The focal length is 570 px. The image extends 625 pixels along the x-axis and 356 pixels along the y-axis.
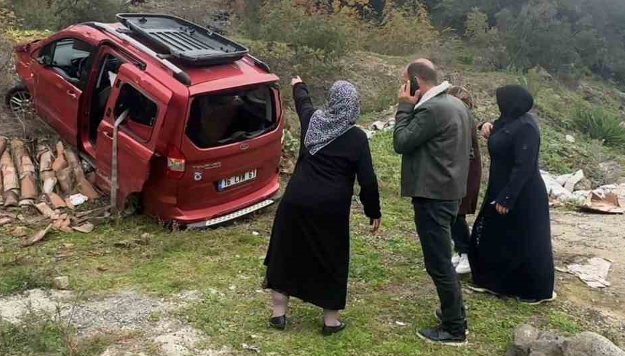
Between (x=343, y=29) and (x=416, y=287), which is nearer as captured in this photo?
(x=416, y=287)

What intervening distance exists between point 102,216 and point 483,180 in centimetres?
564

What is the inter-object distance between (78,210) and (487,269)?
4287mm

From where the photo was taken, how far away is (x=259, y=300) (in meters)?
4.48

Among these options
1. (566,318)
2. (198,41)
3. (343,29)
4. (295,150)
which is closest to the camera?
(566,318)

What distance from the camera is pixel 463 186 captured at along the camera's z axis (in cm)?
379

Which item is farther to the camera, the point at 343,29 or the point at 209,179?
the point at 343,29

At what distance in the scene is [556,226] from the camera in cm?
694

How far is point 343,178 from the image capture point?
369 cm

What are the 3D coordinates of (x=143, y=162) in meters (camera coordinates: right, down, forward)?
(-1.64, -0.15, 5.54)

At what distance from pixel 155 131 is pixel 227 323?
2.20m

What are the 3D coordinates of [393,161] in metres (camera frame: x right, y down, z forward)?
(1.29, -0.27, 9.12)

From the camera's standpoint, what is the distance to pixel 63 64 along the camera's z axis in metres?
6.98

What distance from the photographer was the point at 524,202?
4.30 meters

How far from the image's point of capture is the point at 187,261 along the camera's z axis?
17.2ft

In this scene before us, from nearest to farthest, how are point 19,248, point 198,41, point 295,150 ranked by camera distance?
point 19,248, point 198,41, point 295,150

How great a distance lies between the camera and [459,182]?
12.3 feet

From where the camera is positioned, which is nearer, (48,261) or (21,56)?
(48,261)

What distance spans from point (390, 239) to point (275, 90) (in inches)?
80.4

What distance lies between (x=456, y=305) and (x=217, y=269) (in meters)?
2.14

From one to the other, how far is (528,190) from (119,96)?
13.2 feet

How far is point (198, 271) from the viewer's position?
5.02 meters

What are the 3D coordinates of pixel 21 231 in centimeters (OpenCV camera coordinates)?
(-291, 53, 573)
